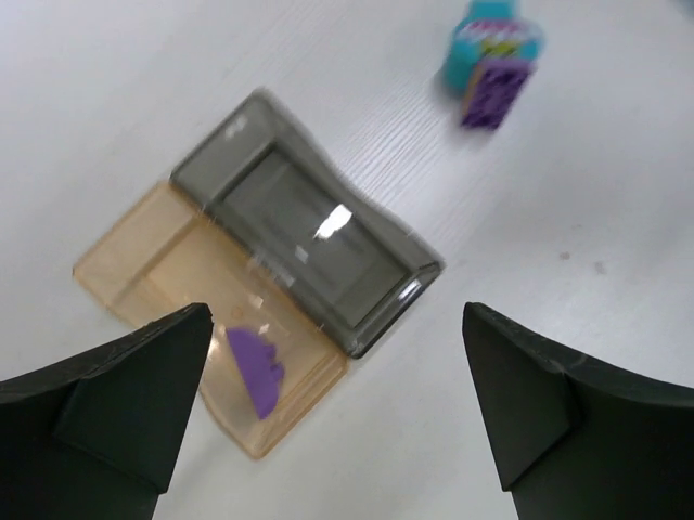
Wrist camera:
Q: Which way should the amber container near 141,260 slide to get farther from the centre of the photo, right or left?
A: Left.
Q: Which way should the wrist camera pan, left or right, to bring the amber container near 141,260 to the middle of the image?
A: Left.
